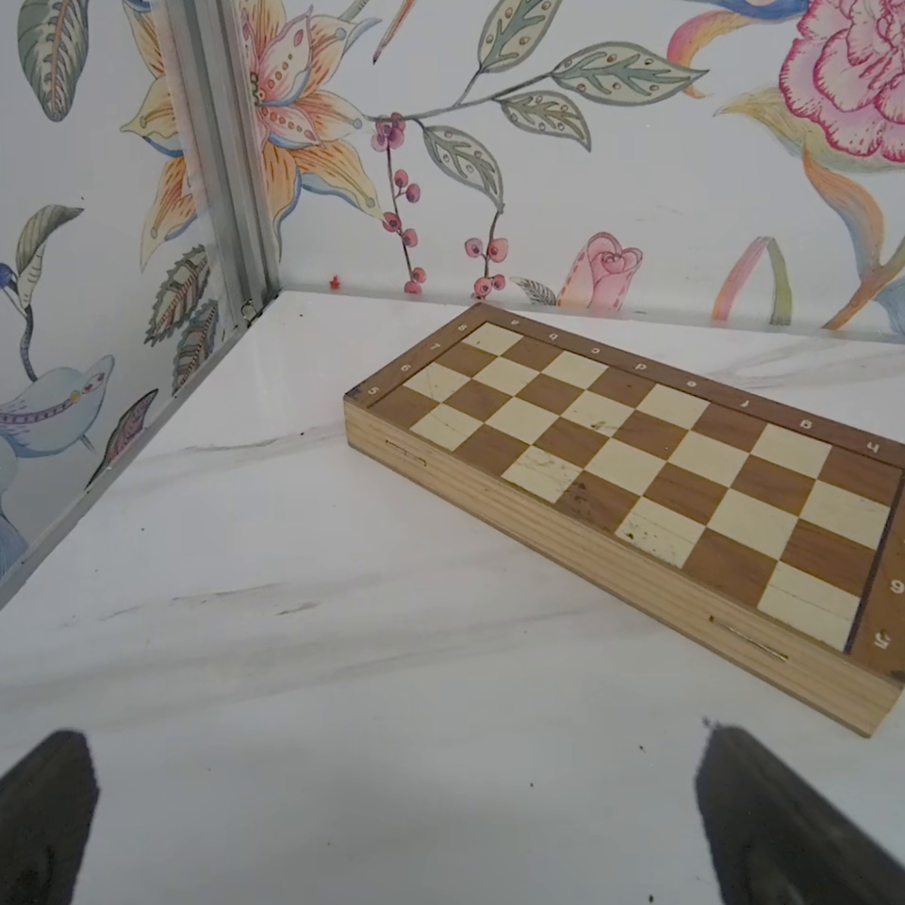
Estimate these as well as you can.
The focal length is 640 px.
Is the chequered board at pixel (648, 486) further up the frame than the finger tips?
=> yes
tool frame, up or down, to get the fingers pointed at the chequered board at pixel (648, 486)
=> down
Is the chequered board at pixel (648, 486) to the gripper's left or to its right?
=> right
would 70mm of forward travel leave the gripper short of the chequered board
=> yes
